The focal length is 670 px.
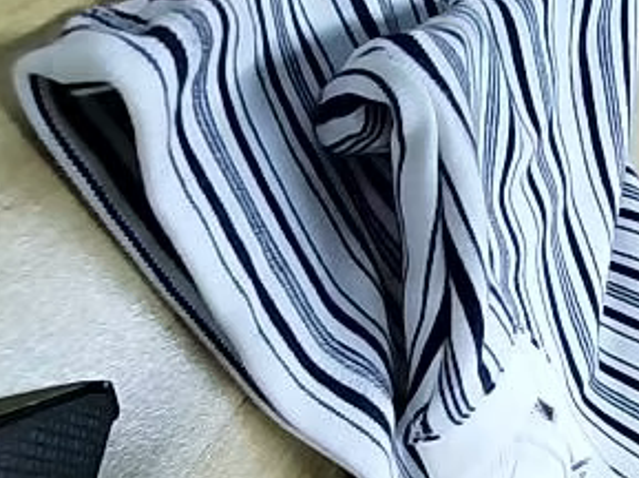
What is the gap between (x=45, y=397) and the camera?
9.1cm

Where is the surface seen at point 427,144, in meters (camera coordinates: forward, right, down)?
(0.128, 0.020, -0.017)

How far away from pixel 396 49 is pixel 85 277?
0.07m

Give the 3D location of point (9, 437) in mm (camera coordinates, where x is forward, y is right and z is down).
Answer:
(73, -33, 21)

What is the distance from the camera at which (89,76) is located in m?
0.11

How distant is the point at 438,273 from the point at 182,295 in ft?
0.16

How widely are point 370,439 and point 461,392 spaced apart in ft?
0.08

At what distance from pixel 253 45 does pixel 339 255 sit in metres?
0.04

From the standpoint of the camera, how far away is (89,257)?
0.366ft

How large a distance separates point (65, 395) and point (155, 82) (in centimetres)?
4.8

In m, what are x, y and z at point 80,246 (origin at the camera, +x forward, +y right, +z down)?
(0.111, -0.036, 0.002)

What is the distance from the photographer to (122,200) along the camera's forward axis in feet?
0.38

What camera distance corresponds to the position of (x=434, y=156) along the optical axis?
5.06 inches

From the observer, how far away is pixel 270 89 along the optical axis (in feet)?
0.44

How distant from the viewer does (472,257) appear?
13.1 cm

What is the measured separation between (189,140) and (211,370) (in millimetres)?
40

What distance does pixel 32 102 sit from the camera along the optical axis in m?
0.11

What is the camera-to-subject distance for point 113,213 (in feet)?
0.37
